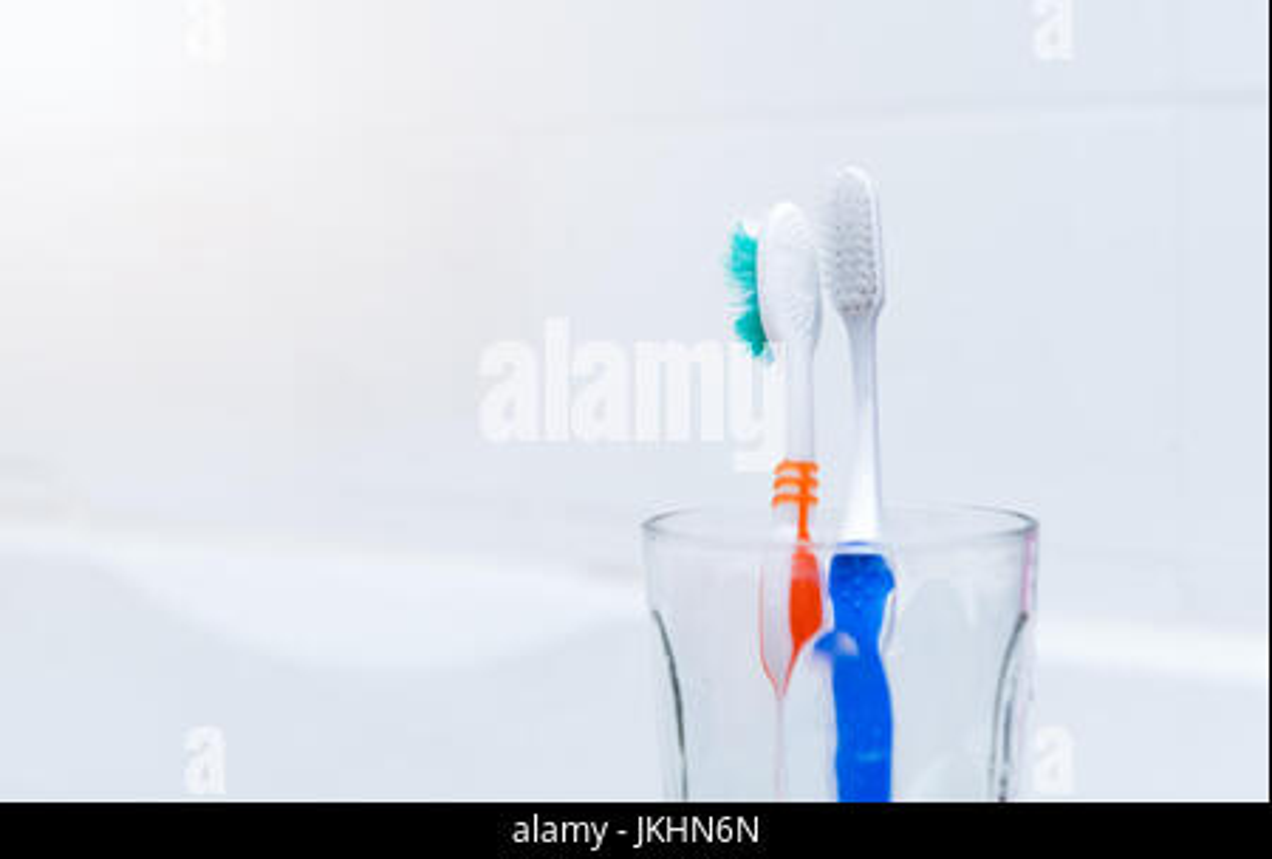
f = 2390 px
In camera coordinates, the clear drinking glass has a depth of 469 mm.
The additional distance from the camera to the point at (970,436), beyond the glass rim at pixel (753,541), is 298 mm.
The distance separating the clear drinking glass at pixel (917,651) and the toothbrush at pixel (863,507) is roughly 38 mm.
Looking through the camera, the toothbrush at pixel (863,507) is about 495 mm away.
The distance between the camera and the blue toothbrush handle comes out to 463 mm.
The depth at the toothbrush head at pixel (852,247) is 522 mm.
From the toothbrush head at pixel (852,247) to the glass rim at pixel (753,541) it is 85 mm.
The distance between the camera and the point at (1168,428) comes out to 737 mm.
